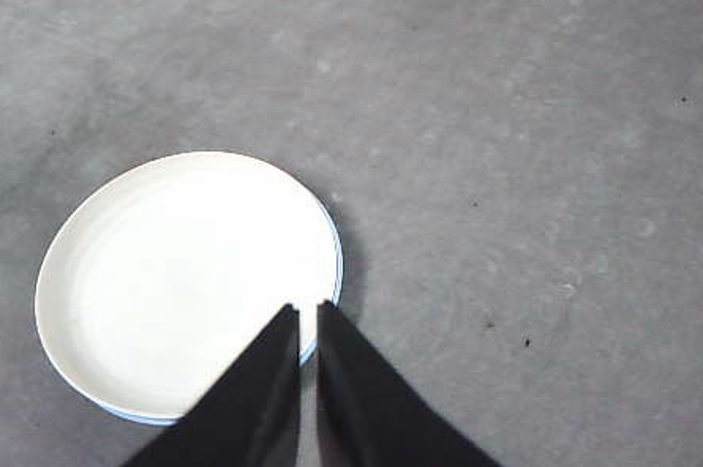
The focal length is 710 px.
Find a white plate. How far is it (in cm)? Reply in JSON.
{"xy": [171, 267], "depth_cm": 51.1}
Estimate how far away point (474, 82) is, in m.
0.588
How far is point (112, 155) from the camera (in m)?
0.604
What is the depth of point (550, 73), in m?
0.580
